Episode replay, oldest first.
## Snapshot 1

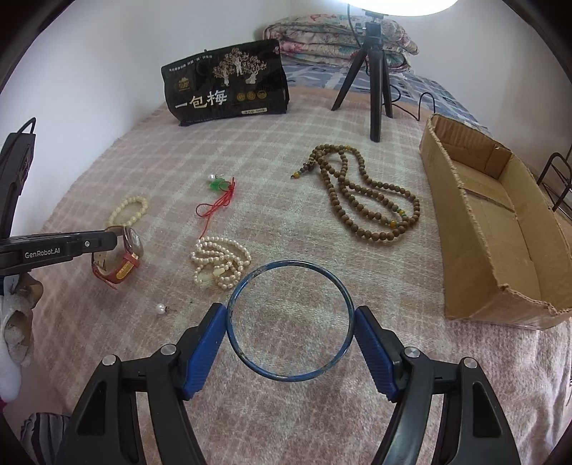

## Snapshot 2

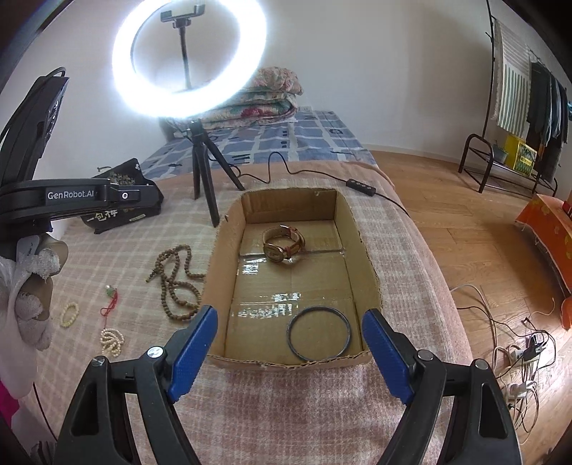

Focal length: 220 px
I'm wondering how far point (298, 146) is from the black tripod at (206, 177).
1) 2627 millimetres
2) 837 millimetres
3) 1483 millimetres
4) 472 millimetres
4

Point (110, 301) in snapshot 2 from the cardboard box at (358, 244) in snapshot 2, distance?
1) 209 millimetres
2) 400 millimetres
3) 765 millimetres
2

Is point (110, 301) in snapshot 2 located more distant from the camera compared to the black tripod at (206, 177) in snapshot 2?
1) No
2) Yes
1

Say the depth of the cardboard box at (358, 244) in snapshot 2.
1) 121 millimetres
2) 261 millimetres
2

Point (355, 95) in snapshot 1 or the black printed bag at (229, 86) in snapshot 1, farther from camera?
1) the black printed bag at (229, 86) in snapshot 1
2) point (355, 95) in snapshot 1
2

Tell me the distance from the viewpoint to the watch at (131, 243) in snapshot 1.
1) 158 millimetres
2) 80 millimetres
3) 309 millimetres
1

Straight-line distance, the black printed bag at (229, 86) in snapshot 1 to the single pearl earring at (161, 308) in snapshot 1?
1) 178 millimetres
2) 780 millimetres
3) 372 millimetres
3

